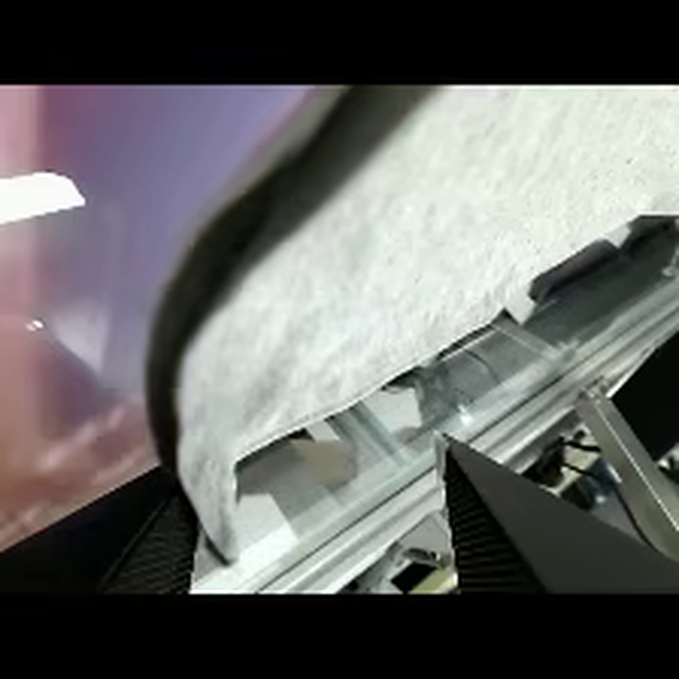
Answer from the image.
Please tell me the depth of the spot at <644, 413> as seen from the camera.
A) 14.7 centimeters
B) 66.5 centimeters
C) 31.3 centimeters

B) 66.5 centimeters

